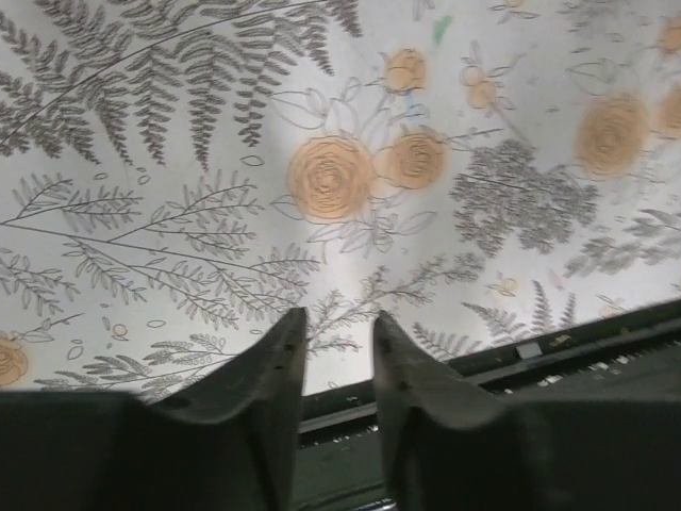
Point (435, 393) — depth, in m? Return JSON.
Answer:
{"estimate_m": 0.08}
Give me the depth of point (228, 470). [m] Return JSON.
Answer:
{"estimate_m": 0.05}
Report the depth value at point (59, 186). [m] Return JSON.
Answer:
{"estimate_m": 0.19}
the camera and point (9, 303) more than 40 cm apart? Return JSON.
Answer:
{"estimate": false}
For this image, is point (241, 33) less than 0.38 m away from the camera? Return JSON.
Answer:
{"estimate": true}
